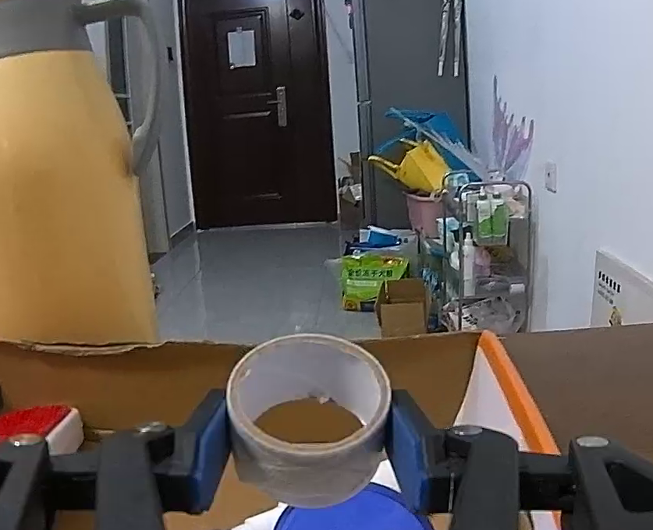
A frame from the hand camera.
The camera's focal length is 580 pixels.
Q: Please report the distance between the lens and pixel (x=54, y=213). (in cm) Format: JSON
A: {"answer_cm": 34.4}
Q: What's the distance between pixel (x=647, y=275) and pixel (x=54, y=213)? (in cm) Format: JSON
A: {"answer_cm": 112.0}
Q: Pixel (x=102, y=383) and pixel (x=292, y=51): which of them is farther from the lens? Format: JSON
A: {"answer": "pixel (x=292, y=51)"}
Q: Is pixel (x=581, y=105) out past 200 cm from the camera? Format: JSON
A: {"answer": false}
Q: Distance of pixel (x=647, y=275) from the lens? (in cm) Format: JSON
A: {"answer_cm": 108.0}
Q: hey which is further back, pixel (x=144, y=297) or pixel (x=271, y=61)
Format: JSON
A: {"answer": "pixel (x=271, y=61)"}
